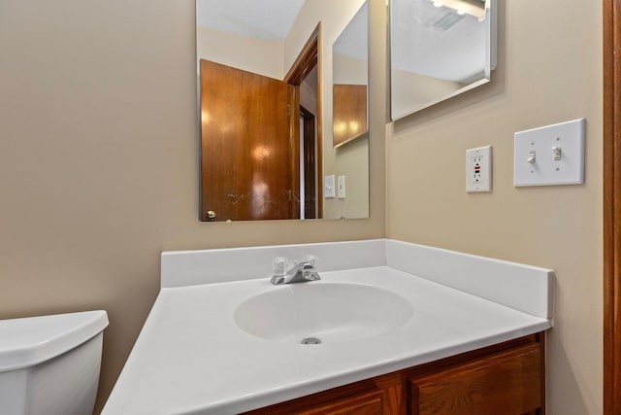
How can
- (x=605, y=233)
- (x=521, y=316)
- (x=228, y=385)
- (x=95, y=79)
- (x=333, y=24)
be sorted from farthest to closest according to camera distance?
(x=333, y=24) → (x=95, y=79) → (x=521, y=316) → (x=605, y=233) → (x=228, y=385)

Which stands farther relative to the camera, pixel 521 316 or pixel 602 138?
pixel 521 316

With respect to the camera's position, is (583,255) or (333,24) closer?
(583,255)

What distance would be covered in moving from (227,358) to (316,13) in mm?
1097

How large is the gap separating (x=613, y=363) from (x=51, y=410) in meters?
1.08

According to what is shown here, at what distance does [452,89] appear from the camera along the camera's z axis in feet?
2.64

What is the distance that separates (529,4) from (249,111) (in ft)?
2.46

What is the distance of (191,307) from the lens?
690 millimetres

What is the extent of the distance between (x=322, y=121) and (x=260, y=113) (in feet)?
0.74

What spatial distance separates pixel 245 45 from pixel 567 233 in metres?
0.99

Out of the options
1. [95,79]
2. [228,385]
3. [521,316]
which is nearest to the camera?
[228,385]

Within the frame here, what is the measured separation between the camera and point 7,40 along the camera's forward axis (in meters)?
0.74

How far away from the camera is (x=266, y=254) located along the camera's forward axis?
941mm

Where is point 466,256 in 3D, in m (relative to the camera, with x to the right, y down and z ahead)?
(0.41, 0.13, 0.76)

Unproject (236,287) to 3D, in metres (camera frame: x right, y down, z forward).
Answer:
(-0.22, 0.23, 0.86)

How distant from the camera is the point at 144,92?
85 cm

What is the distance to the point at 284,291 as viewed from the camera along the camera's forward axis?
0.84 metres

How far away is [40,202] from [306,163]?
0.75 m

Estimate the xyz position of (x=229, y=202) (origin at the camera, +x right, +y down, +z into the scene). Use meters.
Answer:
(-0.26, -0.02, 0.93)

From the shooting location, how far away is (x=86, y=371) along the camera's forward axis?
0.71 meters

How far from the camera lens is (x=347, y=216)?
3.53ft

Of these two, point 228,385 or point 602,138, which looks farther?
point 602,138

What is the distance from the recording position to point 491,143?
713 millimetres
